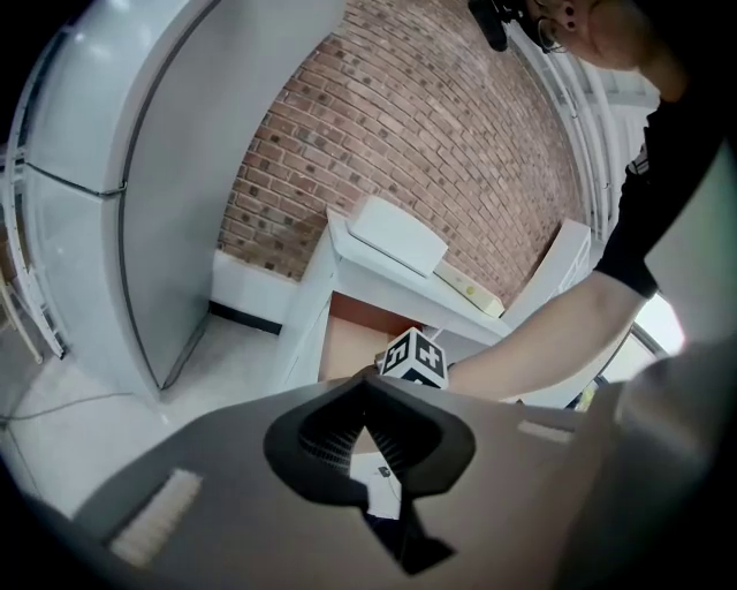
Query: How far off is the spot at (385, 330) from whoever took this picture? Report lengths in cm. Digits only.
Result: 51.4
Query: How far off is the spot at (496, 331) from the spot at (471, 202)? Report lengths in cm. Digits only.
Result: 74.6
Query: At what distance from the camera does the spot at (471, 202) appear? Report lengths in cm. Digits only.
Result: 82.7
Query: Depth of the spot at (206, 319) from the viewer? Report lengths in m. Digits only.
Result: 0.717
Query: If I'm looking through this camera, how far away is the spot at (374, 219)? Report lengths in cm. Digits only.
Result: 30.2
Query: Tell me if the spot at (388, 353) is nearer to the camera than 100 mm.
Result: No
